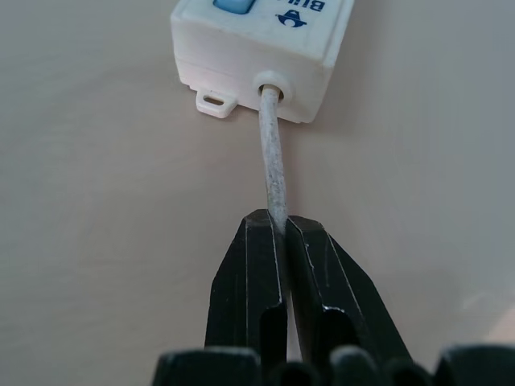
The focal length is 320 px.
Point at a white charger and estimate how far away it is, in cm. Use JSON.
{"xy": [235, 46], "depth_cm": 10.9}
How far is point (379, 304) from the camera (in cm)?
6.3
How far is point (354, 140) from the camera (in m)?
0.15
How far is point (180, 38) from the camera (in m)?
0.11
